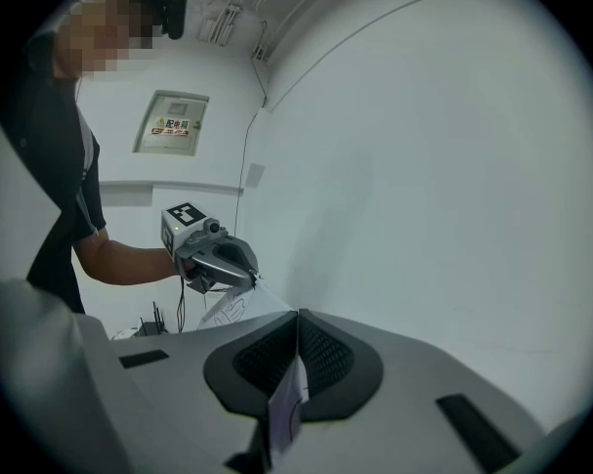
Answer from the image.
lens-to-surface at (386, 290) distance: 372 mm
lens-to-surface at (285, 177) distance: 800 mm
lens-to-surface at (428, 247) distance: 292 mm
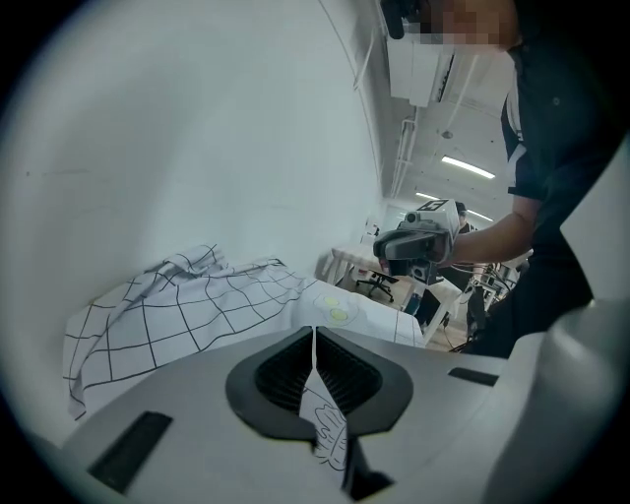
lens-to-surface at (385, 159) distance: 3221 mm
lens-to-surface at (426, 157) distance: 3455 mm
lens-to-surface at (431, 299) distance: 1231 mm
